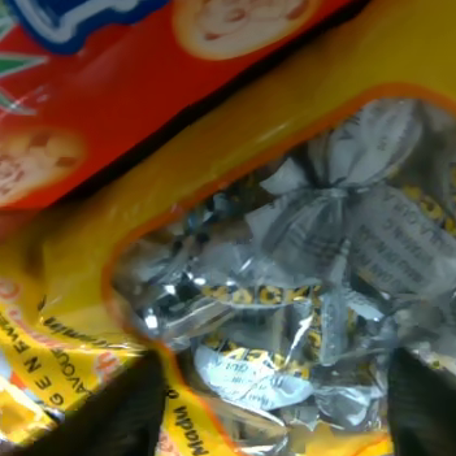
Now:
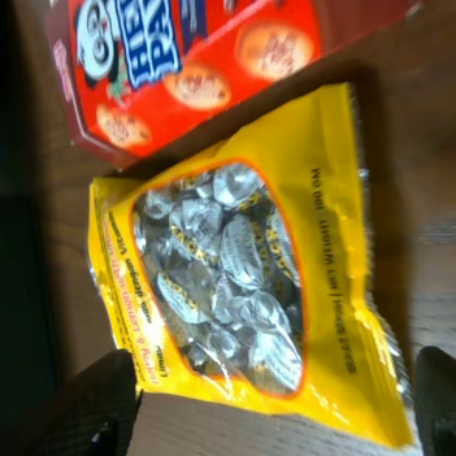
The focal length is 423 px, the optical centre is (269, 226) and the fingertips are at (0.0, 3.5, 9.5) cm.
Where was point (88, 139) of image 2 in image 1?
out of view
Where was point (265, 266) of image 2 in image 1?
out of view
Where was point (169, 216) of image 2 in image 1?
[196, 281]
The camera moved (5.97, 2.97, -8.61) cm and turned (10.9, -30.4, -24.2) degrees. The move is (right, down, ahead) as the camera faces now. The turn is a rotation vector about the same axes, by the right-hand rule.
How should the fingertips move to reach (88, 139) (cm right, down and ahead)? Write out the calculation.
Same point in image 1: out of view, so can't triangulate
Depth ≈ 17.1 cm
Right of the camera = (x - centre x) × depth / focal length = (88 - 269) × 17.1 / 423 = -7.3 cm
Down from the camera = (y - centre y) × depth / focal length = (139 - 226) × 17.1 / 423 = -3.5 cm
Offset = (right, down, depth) - fingertips = (-7.3, -3.5, 17.1) - (0.0, 3.5, 9.5) = (-7.3, -7.0, 7.6) cm
If I closed now, would that point be between the fingertips? no
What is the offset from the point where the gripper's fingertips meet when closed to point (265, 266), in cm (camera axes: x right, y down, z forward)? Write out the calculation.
Same point in image 1: out of view, so can't triangulate
Depth ≈ 13.3 cm
Right of the camera = (x - centre x) × depth / focal length = (265 - 269) × 13.3 / 423 = -0.1 cm
Down from the camera = (y - centre y) × depth / focal length = (266 - 226) × 13.3 / 423 = 1.3 cm
Offset = (right, down, depth) - fingertips = (-0.1, 1.3, 13.3) - (0.0, 3.5, 9.5) = (-0.1, -2.2, 3.8) cm
If I closed now, would that point be between the fingertips? no
